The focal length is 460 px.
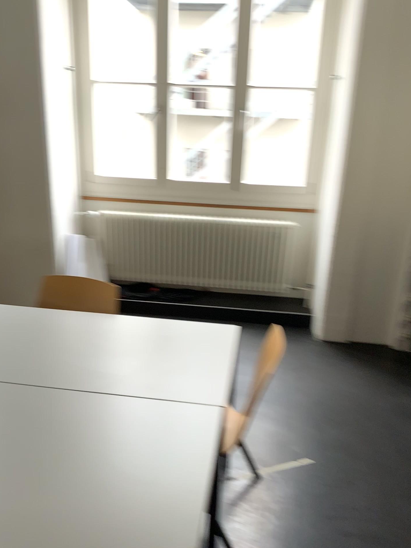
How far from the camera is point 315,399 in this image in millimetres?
2784

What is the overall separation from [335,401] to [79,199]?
7.89ft

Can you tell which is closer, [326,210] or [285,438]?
[285,438]

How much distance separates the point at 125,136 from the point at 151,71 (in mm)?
552

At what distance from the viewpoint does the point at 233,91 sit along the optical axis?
3568 millimetres

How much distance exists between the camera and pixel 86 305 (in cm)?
225

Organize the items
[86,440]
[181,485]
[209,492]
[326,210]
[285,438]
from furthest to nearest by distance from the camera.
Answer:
[326,210] > [285,438] > [209,492] > [86,440] > [181,485]

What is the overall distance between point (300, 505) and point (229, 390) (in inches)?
30.9

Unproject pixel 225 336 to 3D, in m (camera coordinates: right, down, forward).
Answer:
(0.08, 0.26, 1.91)

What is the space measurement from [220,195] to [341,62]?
1.32m

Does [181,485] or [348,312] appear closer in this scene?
[181,485]

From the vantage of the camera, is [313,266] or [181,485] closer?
[181,485]

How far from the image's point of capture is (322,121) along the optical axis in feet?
11.1

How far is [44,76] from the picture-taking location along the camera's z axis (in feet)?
10.8

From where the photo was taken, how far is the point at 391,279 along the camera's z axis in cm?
330

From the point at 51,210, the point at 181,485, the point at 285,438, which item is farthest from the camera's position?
the point at 51,210

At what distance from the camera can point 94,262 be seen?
3.81 m

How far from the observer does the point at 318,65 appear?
328cm

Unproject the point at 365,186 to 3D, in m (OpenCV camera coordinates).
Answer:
(1.10, -0.60, 3.17)

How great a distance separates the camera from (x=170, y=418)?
1.38 meters

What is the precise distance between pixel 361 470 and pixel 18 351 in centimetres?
167

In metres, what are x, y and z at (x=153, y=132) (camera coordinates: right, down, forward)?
(-0.42, -1.15, 3.72)

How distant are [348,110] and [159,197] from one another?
1.62m
